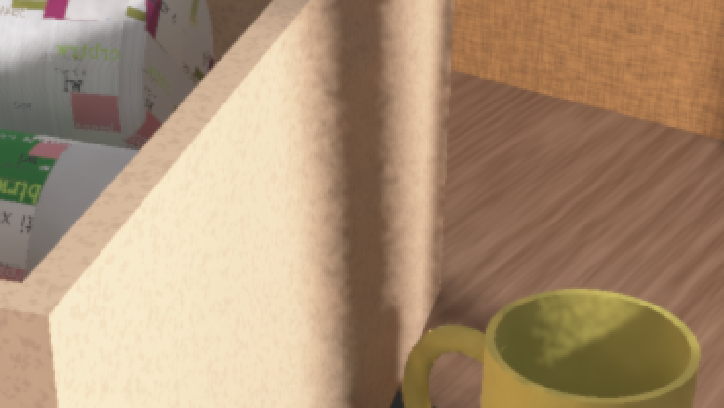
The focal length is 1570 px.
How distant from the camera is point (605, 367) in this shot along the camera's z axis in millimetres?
571

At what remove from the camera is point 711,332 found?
2.336 feet

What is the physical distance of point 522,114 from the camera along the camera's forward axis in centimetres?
92.5

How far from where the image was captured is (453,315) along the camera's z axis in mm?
722

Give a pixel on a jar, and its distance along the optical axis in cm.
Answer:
(36, 40), 50.5 cm

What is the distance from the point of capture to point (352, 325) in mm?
561
